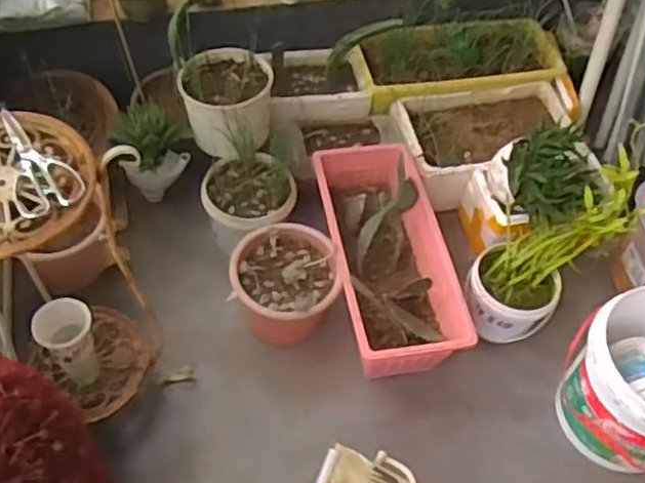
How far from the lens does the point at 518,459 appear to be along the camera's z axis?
1.246m

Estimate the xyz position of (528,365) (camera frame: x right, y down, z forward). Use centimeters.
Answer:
(41.1, 24.9, 140.4)

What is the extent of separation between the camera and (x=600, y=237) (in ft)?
4.379

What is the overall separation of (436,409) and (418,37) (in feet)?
2.718

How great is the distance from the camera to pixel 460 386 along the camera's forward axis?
133.8cm

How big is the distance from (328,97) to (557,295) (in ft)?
2.088

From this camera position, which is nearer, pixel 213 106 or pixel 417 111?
pixel 213 106

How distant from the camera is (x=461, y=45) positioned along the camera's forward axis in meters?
1.581

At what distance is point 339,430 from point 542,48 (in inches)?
39.48

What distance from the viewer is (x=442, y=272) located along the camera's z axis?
1317 millimetres

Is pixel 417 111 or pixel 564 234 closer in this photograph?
pixel 564 234

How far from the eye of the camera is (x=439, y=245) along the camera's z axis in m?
1.342

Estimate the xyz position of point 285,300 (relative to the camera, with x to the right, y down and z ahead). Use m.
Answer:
(-0.069, 0.111, 1.283)

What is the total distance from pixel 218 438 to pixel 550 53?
1144 mm

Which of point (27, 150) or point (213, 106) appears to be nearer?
point (27, 150)

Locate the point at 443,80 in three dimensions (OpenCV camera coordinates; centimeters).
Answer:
(27.1, -36.1, 158.8)

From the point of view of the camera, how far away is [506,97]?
163.4 centimetres

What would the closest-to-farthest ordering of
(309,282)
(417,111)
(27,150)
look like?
(27,150) → (309,282) → (417,111)

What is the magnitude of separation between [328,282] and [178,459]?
1.396ft

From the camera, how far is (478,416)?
4.247 ft

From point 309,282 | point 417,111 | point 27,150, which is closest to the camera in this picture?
point 27,150

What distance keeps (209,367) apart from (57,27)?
0.791 meters

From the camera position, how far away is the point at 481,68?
1612 millimetres
